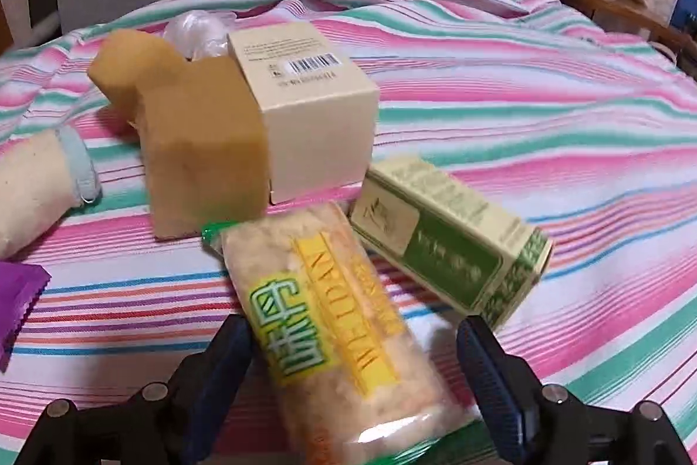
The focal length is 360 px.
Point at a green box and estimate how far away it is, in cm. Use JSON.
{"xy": [449, 247], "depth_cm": 11.7}
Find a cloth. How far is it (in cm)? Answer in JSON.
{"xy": [625, 189], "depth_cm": 18.0}
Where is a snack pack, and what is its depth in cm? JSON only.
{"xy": [337, 336], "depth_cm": 10.2}
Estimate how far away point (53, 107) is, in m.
0.230
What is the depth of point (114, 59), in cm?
15.0
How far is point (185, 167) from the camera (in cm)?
11.4
